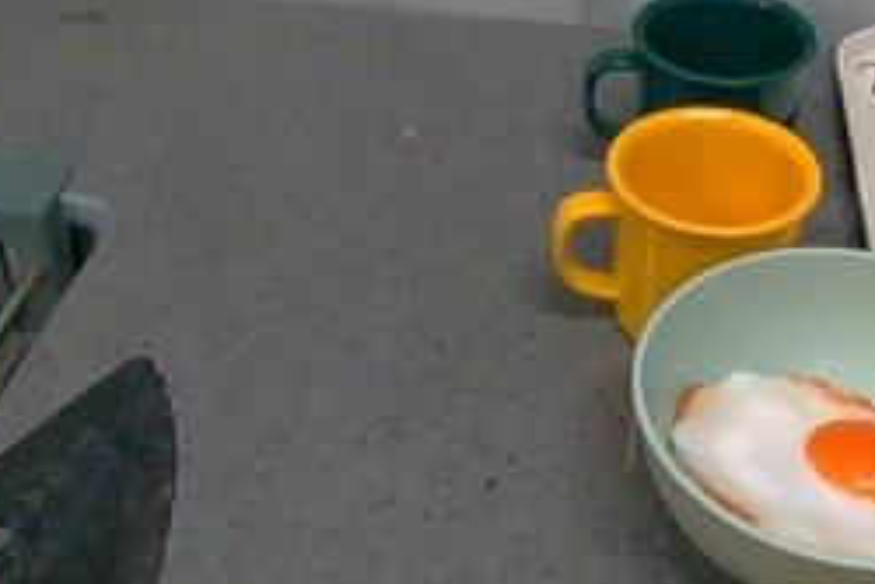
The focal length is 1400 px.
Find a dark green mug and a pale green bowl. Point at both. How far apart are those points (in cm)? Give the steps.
Dark green mug: pixel (715, 47), depth ~ 60.3 cm
Pale green bowl: pixel (873, 326), depth ~ 47.2 cm
Offset in the image plane ~ 11.3 cm
Depth offset = 60.3 - 47.2 = 13.1 cm
Total distance = sqrt(offset in the image plane**2 + depth offset**2) = sqrt(11.3**2 + 13.1**2) = 17.3 cm
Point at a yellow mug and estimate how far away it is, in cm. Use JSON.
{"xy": [715, 187], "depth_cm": 52.3}
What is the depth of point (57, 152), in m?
0.61
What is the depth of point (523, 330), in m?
0.52
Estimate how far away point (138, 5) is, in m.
0.72
